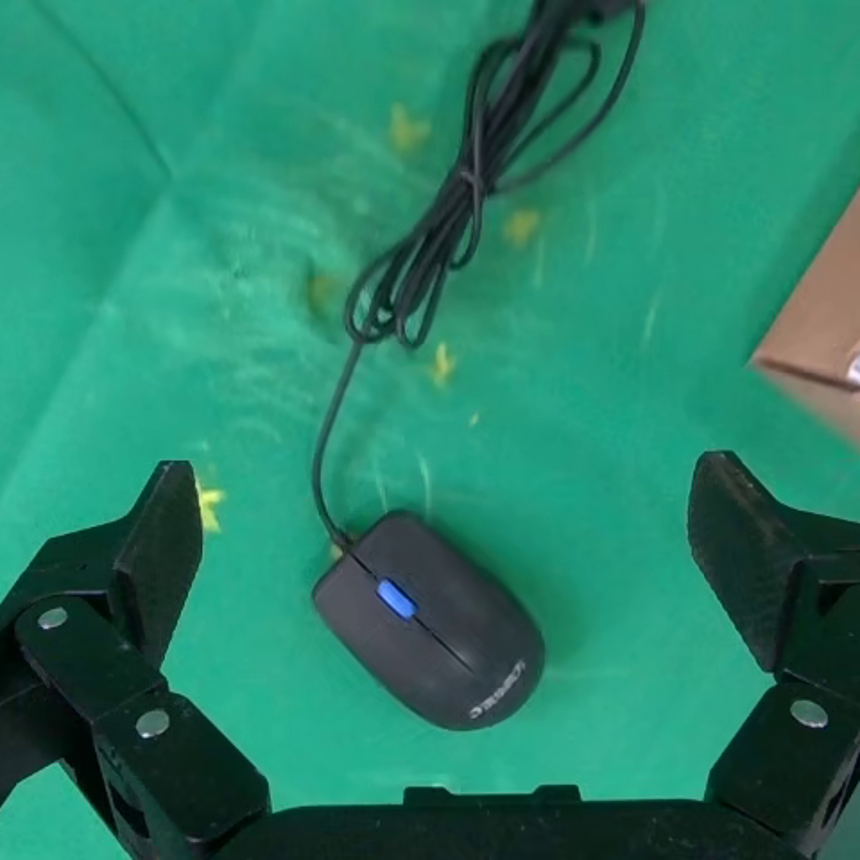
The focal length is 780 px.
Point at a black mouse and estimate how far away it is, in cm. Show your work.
Position in the image: (432, 619)
Endpoints: (379, 682), (490, 572)
Size in the image = √((490 − 379)² + (682 − 572)²) = 156 px
Physical size ≈ 6.3 cm
Distance from the camera = focal length × physical size ÷ size in the image = 780 × 6.3 ÷ 156 = 31.5 cm
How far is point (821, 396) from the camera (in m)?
0.325
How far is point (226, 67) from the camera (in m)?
0.239
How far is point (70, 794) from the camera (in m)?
0.301
